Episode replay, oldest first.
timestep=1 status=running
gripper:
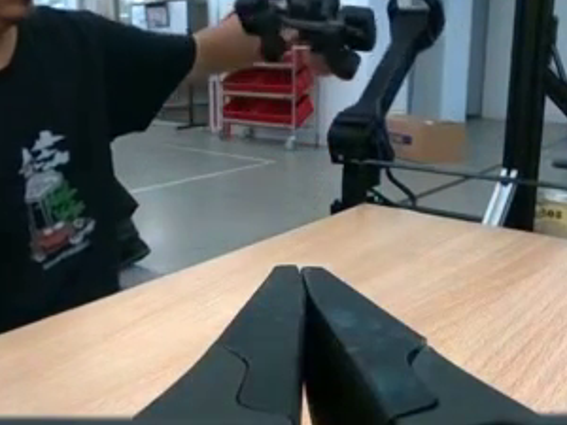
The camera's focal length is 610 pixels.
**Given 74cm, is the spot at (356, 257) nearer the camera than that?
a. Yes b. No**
a

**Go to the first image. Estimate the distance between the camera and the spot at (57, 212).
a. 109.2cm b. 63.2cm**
b

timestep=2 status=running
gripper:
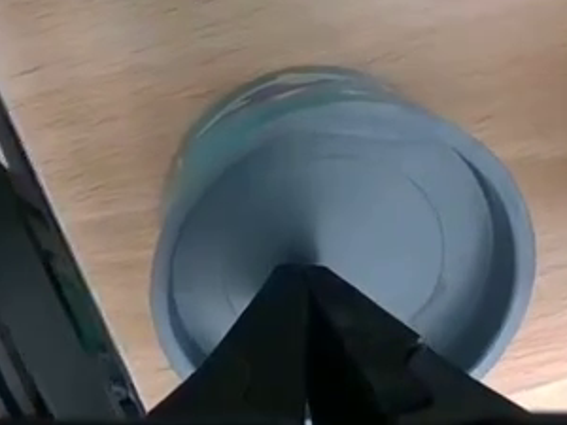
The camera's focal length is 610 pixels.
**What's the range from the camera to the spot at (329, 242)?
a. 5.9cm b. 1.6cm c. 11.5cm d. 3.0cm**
c

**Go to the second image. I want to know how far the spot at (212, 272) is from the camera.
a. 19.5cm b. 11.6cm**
b

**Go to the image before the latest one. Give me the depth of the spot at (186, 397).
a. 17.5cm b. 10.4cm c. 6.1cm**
c

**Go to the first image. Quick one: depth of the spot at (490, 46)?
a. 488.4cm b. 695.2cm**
a

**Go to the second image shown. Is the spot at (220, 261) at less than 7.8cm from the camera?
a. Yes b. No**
b

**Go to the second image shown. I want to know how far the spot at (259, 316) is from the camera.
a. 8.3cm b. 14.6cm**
a

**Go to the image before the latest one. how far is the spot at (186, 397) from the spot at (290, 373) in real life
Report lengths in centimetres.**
1.2cm

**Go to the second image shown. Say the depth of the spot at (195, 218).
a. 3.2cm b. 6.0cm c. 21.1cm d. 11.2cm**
d

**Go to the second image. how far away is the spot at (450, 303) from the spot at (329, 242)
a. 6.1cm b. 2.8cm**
b

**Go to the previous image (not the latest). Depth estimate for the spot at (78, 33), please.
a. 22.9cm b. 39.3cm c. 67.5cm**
c

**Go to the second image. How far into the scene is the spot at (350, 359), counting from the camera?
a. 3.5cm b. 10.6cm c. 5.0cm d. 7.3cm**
d

